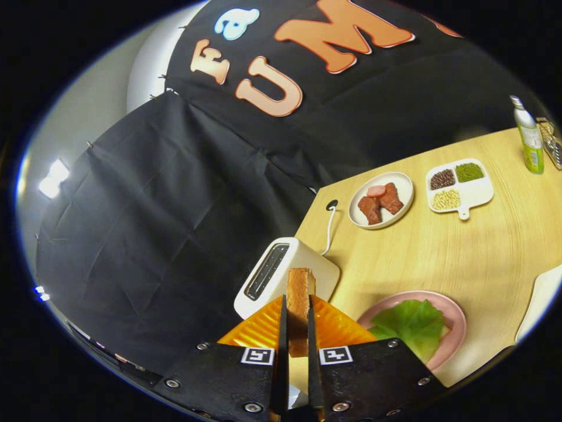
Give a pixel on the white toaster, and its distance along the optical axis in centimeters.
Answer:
(281, 275), 33.2 centimeters

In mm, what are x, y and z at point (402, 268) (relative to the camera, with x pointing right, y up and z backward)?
(233, -127, -303)

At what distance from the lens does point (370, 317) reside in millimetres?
267

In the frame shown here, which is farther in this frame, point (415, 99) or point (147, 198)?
point (147, 198)

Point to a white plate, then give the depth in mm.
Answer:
(404, 185), 439 mm

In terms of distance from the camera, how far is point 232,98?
836 mm

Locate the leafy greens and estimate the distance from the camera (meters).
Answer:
(412, 325), 0.185 meters

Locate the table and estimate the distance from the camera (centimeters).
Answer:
(462,252), 21.0 centimeters

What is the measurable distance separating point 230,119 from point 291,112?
452 millimetres

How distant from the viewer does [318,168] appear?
40.95 inches

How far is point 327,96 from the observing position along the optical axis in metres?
0.589

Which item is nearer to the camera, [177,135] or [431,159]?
[431,159]

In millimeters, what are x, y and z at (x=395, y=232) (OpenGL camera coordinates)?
(258, -55, -377)

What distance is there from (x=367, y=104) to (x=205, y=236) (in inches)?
38.90

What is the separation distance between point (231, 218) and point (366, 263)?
78.6cm

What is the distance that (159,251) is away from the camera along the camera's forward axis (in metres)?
0.811

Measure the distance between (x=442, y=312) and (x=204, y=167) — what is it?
1.161m

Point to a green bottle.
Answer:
[530, 140]

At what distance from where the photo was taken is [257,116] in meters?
0.899

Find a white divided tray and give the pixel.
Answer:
(474, 193)

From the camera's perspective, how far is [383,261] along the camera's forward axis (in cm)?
35.4

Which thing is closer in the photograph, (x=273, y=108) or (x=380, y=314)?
(x=380, y=314)

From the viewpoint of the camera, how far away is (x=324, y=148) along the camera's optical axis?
87.2cm
